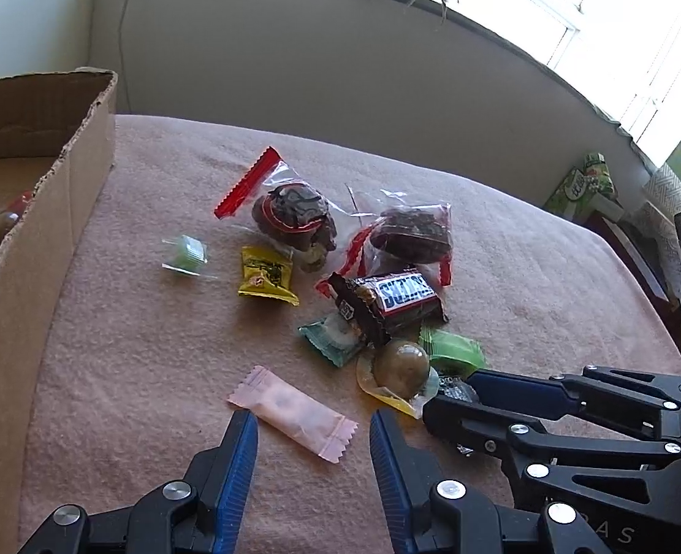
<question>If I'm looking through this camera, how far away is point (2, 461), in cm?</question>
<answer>6.6 centimeters</answer>
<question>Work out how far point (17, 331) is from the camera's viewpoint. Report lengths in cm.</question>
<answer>8.6 centimeters</answer>
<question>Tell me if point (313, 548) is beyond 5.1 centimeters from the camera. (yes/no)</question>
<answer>yes</answer>
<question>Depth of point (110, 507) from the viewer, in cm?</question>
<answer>8.9 centimeters</answer>
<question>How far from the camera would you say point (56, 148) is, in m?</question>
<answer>0.193 meters</answer>
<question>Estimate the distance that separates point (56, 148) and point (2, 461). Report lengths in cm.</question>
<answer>21.4 centimeters</answer>
